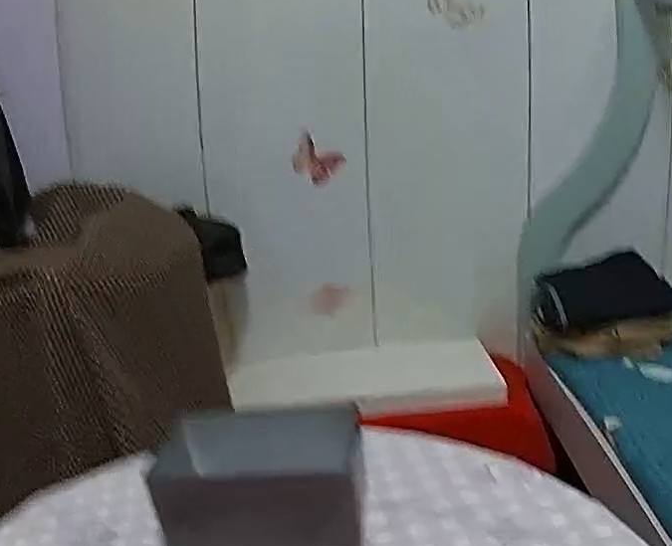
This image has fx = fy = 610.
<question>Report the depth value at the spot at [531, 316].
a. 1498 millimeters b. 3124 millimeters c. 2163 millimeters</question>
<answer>a</answer>
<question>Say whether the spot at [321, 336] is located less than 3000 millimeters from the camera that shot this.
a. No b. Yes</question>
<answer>b</answer>
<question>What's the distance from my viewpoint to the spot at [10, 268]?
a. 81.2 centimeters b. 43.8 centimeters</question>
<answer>a</answer>
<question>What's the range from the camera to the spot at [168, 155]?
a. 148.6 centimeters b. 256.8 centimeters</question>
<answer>a</answer>
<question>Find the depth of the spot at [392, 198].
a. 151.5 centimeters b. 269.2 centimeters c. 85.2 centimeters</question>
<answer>a</answer>
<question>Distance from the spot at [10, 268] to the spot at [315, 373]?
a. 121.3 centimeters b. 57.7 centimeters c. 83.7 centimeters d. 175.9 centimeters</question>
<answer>c</answer>
